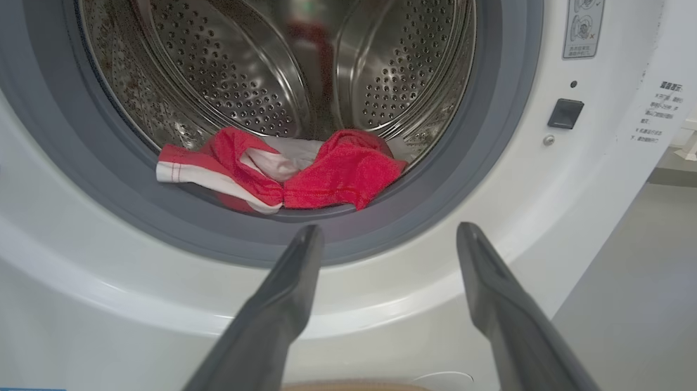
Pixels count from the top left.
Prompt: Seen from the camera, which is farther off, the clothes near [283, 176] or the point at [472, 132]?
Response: clothes near [283, 176]

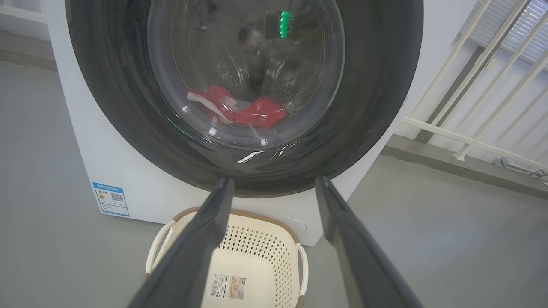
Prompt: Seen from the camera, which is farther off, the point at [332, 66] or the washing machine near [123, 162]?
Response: washing machine near [123, 162]

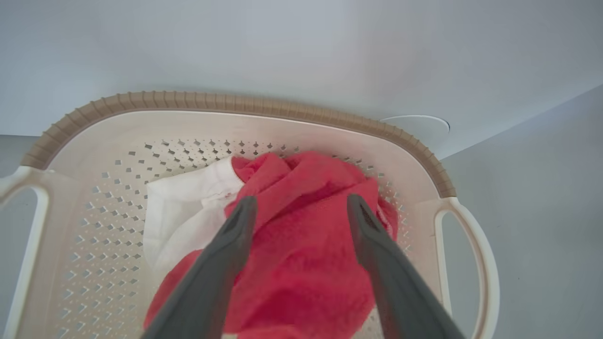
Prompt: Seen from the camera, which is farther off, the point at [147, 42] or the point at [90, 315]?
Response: point at [90, 315]

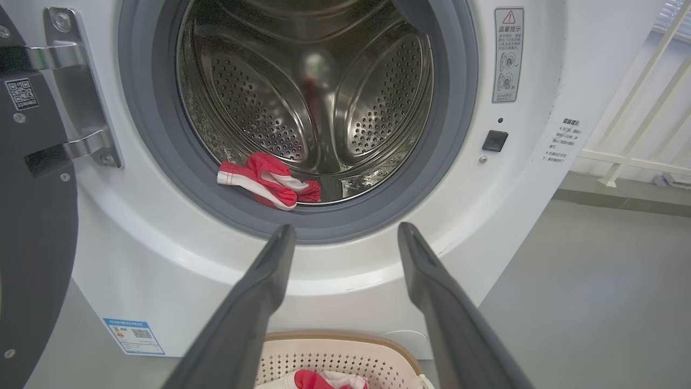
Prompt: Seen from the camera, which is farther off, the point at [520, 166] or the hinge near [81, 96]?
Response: point at [520, 166]

